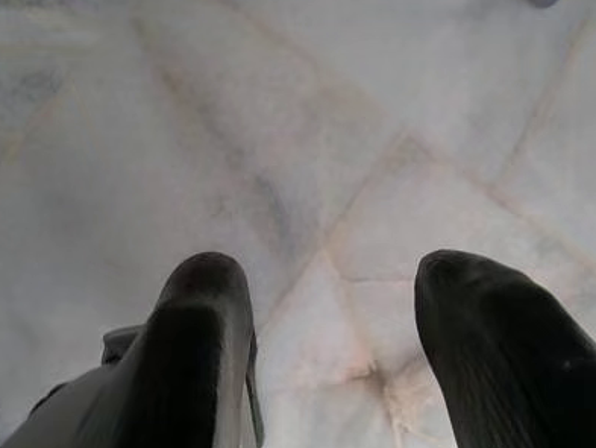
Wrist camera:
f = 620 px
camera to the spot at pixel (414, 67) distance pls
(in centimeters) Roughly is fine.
approx. 65 cm
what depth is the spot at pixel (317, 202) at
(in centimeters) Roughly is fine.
approx. 64 cm
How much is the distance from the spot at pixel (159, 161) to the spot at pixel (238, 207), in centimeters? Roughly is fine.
approx. 9 cm
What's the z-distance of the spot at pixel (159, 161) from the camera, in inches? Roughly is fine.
approx. 25 in
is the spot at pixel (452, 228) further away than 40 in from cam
nope
